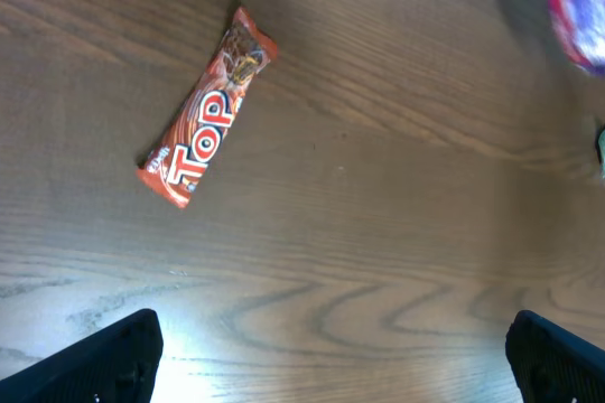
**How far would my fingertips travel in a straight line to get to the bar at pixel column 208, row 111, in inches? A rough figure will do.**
11

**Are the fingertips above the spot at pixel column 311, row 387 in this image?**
yes

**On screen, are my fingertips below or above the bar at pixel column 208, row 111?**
below

